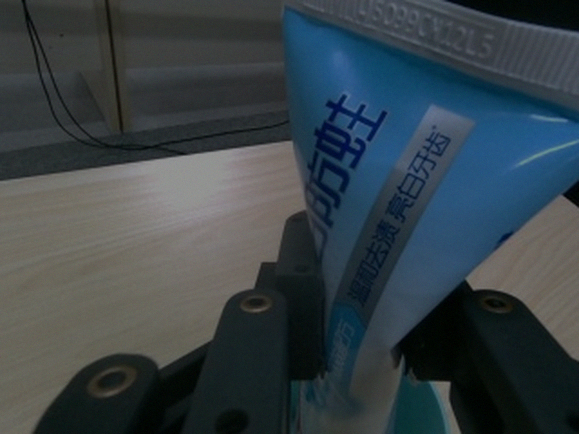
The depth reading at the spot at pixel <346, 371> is 3 inches.
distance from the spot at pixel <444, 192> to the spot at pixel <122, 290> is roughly 10 inches
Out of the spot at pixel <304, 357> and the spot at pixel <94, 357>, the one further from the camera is the spot at pixel <94, 357>.
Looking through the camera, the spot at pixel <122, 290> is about 11 inches away.
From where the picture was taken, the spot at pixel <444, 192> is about 2 inches away.
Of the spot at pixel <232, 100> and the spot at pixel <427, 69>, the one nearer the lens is the spot at pixel <427, 69>.
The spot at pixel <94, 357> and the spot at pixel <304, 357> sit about 8 inches from each other.
